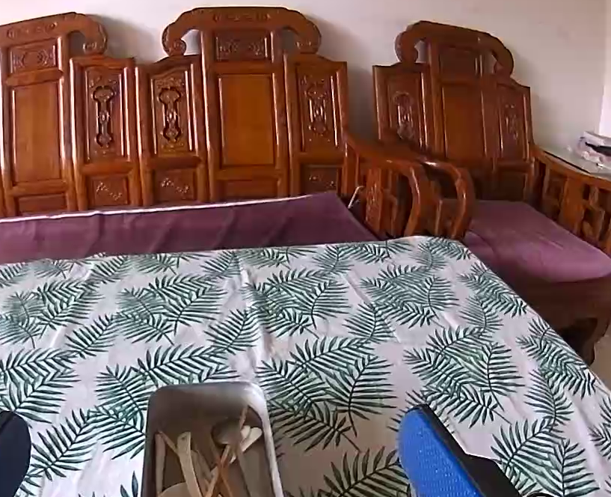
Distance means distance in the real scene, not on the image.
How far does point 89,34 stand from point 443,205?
1.207 meters

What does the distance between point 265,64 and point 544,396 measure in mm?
1276

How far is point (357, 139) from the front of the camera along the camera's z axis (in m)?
1.470

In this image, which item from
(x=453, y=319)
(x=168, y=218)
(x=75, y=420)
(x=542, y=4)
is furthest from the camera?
(x=542, y=4)

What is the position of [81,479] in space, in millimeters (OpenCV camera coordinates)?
(-220, 235, 384)

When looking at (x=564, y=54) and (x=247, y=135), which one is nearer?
(x=247, y=135)

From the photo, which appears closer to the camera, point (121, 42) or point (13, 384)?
point (13, 384)

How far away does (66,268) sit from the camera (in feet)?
2.579

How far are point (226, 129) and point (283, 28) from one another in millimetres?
398

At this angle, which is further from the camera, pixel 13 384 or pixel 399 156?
pixel 399 156

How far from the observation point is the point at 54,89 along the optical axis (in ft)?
4.238

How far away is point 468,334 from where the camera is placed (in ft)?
2.256

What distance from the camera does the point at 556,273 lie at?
1.182m

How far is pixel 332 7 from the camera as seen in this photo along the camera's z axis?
1465mm

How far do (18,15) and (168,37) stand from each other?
21.65 inches

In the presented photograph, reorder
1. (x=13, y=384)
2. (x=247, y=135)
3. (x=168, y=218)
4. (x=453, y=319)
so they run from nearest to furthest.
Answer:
1. (x=13, y=384)
2. (x=453, y=319)
3. (x=168, y=218)
4. (x=247, y=135)

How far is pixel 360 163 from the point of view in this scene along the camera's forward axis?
4.688 ft

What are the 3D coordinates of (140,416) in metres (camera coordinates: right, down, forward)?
(-0.185, 0.193, 0.479)

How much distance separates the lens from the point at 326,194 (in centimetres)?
155.5

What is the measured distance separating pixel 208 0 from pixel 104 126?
0.555 meters

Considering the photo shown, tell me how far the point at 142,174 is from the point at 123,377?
101.4 cm

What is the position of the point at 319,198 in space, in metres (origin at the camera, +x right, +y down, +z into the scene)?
(0.049, -0.163, 1.517)

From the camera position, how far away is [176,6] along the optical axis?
4.421ft
